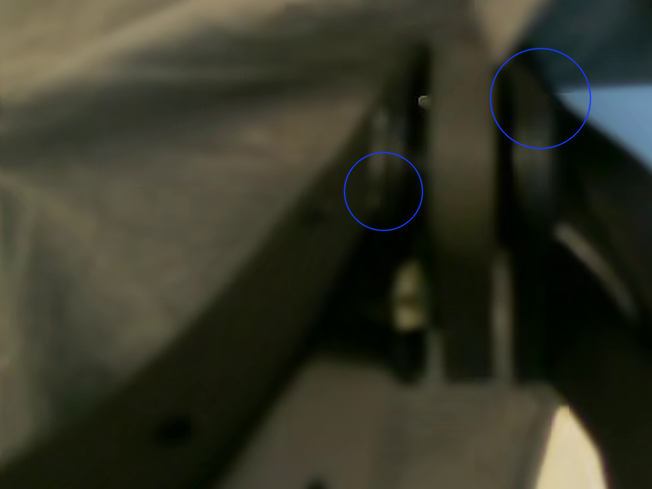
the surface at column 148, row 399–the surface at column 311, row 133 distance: 9.8 centimeters
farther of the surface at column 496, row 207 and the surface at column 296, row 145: the surface at column 296, row 145
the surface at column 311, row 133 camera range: 15.8 centimeters
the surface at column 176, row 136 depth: 17.5 centimeters
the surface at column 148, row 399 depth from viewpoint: 6.7 centimeters
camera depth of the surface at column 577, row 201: 8.6 centimeters
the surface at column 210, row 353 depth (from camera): 7.1 centimeters
